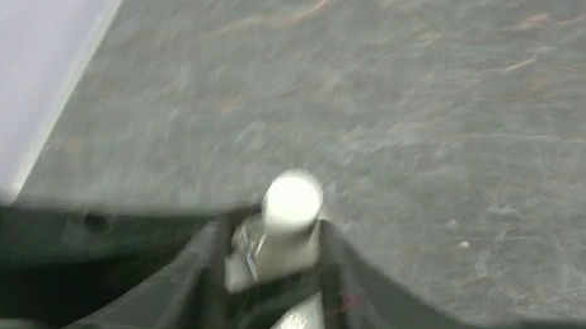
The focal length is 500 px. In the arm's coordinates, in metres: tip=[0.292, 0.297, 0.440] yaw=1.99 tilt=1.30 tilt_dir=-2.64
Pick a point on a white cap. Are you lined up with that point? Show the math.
White cap: at (291, 203)
Where the gripper would land, going straight down: (280, 239)
Gap right in the image ≈ 0.008 m
Gap up in the image ≈ 0.004 m
Image right, in the arm's axes = (cos(yaw), sin(yaw)) = (cos(1.99), sin(1.99)) = (-0.407, 0.913)
Image up, in the arm's axes = (-sin(yaw), cos(yaw)) = (-0.913, -0.407)
Move = gap right × image right + gap up × image up = 0.008 × (-0.407, 0.913) + 0.004 × (-0.913, -0.407) = (-0.007, 0.006) m
Goal = tip + move = (0.292, 0.297) + (-0.007, 0.006) = (0.285, 0.303) m
Length of the move = √((-0.007)² + 0.006²) = 0.009 m
Lined up (within 0.02 m)? 0.009 < 0.02, so yes
